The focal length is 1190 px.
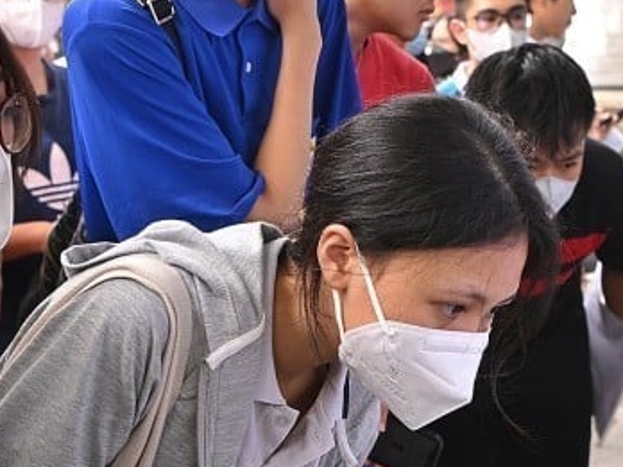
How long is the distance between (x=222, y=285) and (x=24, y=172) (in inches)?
61.5

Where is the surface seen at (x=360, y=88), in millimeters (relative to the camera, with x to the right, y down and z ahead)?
(103, -294, 2425)

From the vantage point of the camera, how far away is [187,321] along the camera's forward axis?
4.67 ft

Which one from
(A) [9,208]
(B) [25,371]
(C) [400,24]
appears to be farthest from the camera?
(C) [400,24]

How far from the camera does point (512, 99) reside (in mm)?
2721

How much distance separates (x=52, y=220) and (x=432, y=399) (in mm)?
1546

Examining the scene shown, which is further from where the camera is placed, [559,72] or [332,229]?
[559,72]

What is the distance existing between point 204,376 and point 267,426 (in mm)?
213

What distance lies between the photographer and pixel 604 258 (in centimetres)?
313

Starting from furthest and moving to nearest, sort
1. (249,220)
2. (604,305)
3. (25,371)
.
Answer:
(604,305), (249,220), (25,371)

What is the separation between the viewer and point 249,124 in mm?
2041

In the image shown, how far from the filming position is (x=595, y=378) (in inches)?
123

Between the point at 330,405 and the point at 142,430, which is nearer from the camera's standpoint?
the point at 142,430

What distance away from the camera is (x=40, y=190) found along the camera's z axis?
9.78 ft

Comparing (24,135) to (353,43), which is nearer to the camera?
(24,135)

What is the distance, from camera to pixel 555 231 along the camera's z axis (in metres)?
1.79

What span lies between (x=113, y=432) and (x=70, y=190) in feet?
5.75

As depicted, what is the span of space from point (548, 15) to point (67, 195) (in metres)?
2.42

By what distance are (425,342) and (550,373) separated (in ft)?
4.52

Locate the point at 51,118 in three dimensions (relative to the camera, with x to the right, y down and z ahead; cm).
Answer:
(-66, -29, 316)

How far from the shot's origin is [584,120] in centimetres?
276

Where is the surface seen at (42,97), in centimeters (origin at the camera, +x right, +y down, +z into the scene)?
(-69, -35, 323)

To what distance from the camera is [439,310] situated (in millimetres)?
1594
